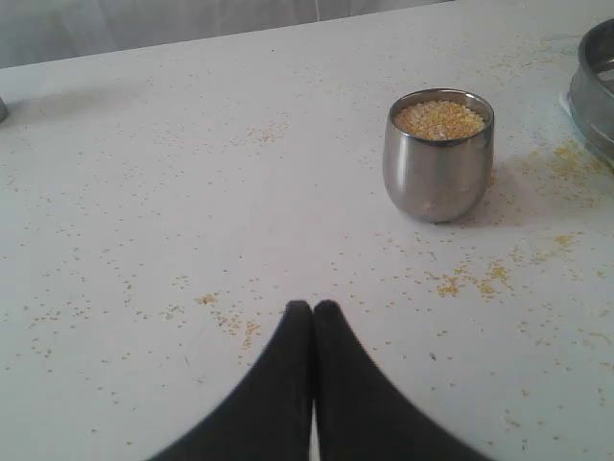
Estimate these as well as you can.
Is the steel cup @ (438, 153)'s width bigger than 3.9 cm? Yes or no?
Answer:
Yes
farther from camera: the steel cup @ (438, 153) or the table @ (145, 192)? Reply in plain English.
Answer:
Checking the steel cup @ (438, 153) against the table @ (145, 192), the farther from the camera turns out to be the table.
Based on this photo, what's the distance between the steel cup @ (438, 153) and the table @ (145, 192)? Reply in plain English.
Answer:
The distance separating the steel cup @ (438, 153) and the table @ (145, 192) is roughly 25 cm.
